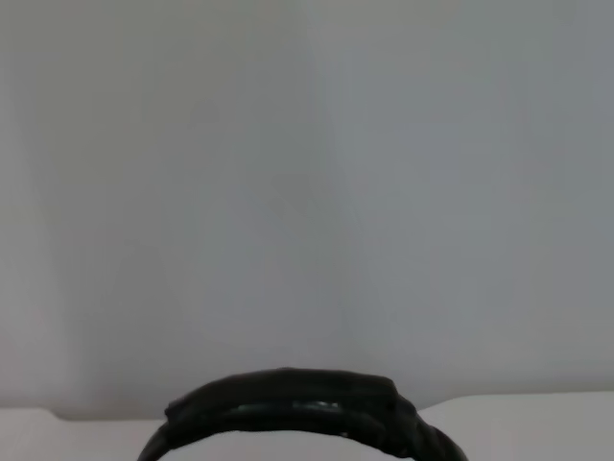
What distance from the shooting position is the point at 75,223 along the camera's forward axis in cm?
49.3

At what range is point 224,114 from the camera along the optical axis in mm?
439

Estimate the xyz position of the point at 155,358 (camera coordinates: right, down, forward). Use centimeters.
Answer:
(-14.1, 11.4, 52.4)

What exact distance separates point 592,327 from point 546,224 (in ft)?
0.298

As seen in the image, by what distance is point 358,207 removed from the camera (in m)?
0.445

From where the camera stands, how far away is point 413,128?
41.8 cm

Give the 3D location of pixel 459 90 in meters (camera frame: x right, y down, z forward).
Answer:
(0.101, -0.098, 0.405)

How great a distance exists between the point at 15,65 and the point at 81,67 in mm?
55

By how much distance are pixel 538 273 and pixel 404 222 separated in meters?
0.107

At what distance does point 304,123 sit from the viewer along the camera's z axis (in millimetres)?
430

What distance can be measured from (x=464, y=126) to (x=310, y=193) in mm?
123

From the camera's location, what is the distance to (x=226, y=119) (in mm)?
440

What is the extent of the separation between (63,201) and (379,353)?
0.292 m

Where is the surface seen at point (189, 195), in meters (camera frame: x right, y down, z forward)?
(-0.100, -0.029, 0.466)

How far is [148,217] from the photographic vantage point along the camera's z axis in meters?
0.479

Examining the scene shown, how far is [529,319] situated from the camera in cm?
45.2

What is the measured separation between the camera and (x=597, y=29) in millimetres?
376

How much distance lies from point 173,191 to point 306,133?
0.120 metres
